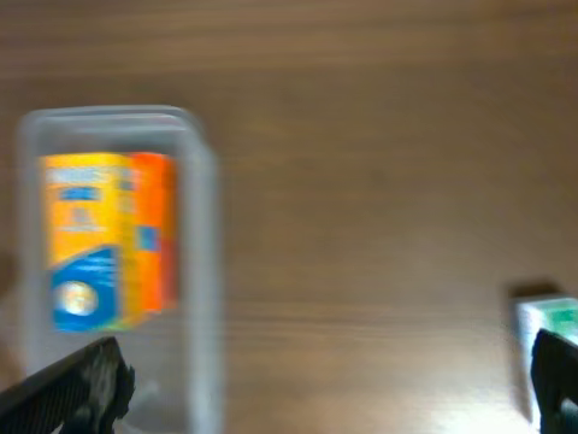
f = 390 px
Measure the yellow box at (89, 186) for me, longest side.
Answer: About 5.5 in
dist the orange box at (153, 164) to the container at (172, 347)?
Answer: About 7.3 in
Work out how far the container at (172, 347) is from the camera's viewpoint.
Answer: About 15.5 in
